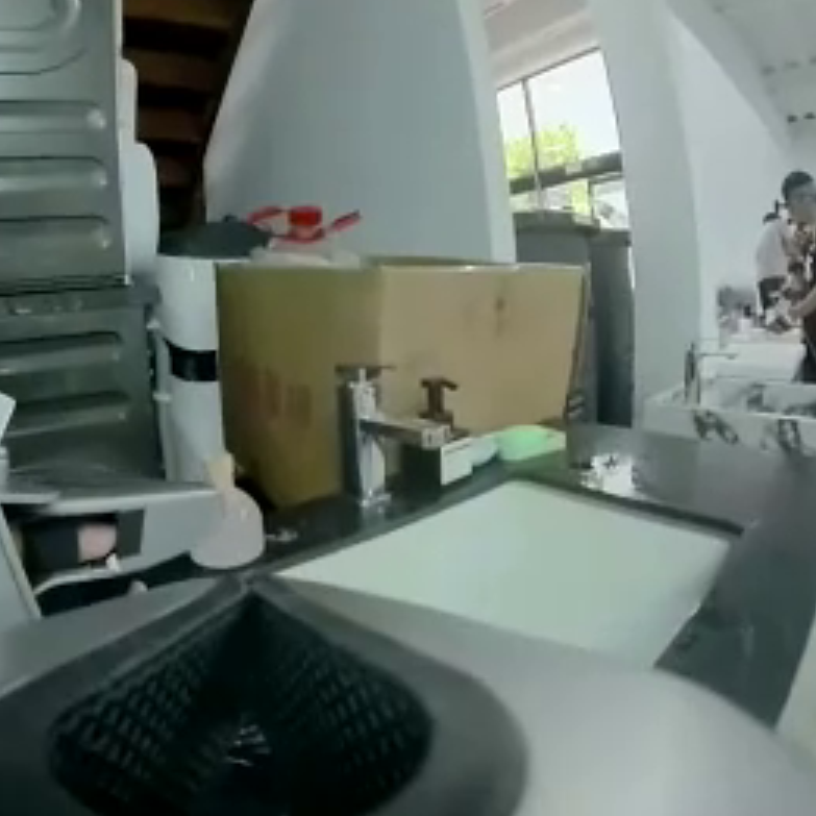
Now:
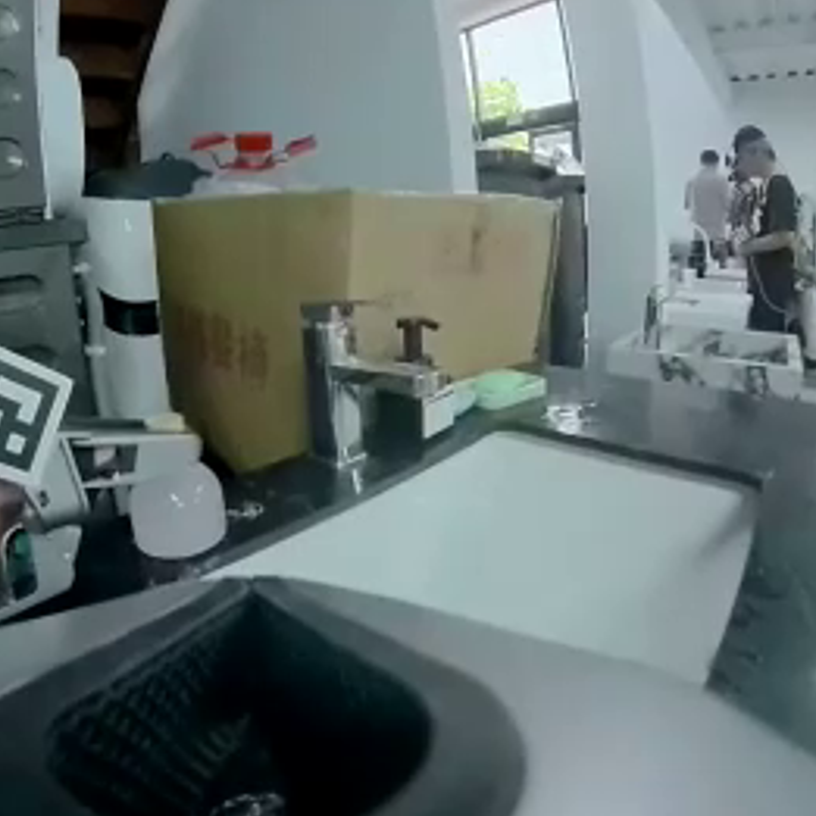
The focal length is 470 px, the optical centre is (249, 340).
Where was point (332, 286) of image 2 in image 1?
[365, 350]
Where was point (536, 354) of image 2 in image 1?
[569, 410]
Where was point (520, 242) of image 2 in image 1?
[545, 307]
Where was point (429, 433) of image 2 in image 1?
[447, 480]
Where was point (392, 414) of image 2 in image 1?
[413, 462]
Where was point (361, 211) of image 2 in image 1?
[390, 286]
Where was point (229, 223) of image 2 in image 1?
[280, 291]
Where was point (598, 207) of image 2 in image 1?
[644, 260]
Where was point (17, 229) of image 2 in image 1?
[99, 292]
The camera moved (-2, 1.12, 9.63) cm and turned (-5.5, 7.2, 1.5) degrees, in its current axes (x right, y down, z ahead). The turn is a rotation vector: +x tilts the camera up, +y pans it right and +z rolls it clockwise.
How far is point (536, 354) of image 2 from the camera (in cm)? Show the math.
Same point in image 1: (569, 410)
Lens distortion: too large to triangulate
Depth by eye ≈ 83.7 cm
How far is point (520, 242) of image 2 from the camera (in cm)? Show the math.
Same point in image 1: (545, 307)
Lens distortion: too large to triangulate
Depth by eye ≈ 69.4 cm
